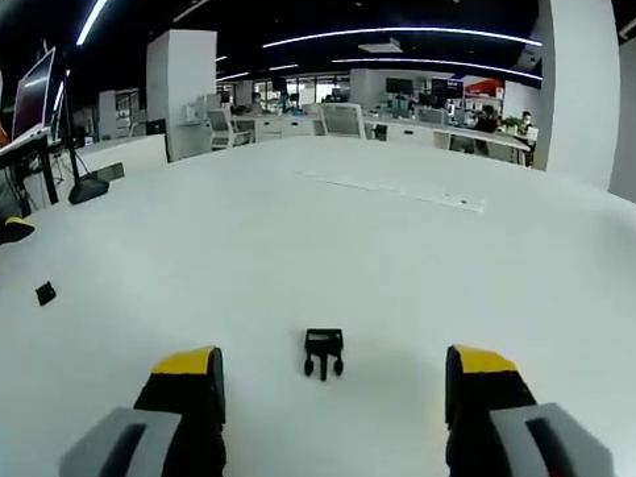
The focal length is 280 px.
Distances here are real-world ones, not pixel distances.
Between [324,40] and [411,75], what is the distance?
187.9 centimetres

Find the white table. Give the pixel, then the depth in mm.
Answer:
(469, 273), 208 mm

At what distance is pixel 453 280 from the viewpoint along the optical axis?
0.202 metres

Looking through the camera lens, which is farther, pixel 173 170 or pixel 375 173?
pixel 173 170

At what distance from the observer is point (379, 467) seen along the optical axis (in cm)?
8.3

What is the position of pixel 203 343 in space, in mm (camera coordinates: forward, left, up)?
(147, 68, -62)

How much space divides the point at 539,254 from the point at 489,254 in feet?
0.228

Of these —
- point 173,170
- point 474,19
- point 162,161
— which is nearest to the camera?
point 173,170

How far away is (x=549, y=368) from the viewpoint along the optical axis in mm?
109

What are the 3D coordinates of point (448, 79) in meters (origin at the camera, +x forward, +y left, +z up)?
(4.256, -2.456, 3.040)

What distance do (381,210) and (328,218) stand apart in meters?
0.071

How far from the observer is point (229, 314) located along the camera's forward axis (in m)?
0.171

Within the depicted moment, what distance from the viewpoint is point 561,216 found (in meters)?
0.334

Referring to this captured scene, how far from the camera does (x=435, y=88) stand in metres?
4.416

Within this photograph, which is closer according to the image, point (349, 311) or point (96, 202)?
point (349, 311)

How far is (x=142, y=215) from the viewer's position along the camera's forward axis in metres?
0.330

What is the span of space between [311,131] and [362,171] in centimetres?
240.3

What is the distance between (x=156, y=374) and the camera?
0.079 m
